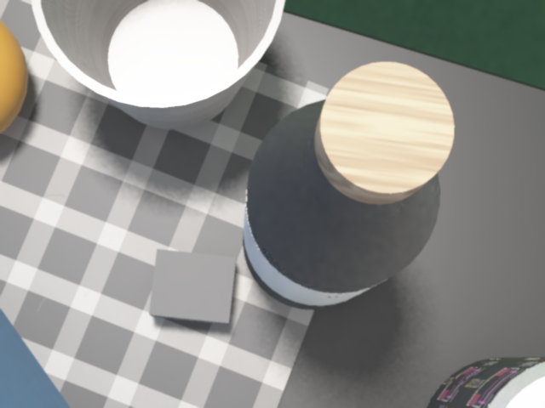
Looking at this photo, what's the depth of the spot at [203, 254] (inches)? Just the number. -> 17
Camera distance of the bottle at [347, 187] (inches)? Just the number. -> 10
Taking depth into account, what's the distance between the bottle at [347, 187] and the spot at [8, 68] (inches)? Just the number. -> 9
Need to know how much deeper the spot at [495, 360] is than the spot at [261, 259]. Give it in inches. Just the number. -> 3
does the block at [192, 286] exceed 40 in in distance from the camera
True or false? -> false
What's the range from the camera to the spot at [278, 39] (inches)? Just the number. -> 19
